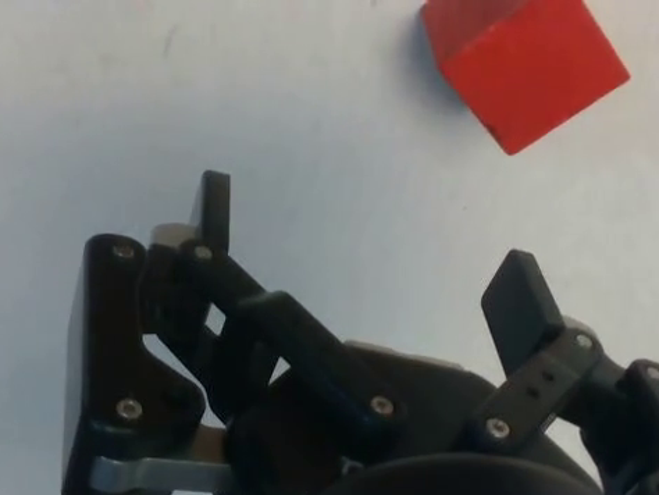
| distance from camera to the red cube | 29.3 cm |
